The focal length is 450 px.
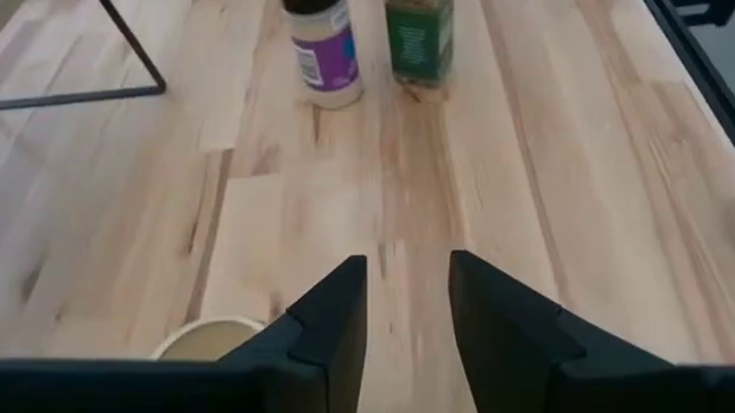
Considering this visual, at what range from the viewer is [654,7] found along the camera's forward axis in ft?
1.29

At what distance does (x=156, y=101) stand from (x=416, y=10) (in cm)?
25.5

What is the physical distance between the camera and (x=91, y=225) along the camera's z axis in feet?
1.13

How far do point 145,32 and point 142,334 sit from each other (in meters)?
0.35

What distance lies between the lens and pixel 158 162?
0.37 m

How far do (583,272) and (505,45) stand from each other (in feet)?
0.72

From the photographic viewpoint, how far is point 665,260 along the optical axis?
0.27 meters

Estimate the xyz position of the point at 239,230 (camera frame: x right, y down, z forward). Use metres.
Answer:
(-0.092, 0.017, 0.324)

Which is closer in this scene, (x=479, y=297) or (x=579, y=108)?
(x=479, y=297)

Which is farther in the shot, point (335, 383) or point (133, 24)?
point (133, 24)

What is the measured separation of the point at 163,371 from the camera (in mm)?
35

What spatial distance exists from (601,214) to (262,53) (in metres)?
0.33

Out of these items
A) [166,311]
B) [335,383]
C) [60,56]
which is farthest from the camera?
[60,56]

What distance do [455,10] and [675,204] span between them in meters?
0.26

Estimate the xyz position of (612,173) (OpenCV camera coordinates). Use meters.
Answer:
(0.168, -0.022, 0.307)

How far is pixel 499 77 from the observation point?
1.228 ft

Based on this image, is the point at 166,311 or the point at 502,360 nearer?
the point at 502,360

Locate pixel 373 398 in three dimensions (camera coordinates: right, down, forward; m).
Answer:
(0.003, 0.105, 0.249)

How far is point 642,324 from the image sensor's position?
0.824 ft

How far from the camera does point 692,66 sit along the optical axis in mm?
351

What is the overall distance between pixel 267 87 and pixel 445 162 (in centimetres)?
18.3

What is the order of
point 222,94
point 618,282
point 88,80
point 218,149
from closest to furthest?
point 618,282 → point 218,149 → point 222,94 → point 88,80

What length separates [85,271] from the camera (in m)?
0.32
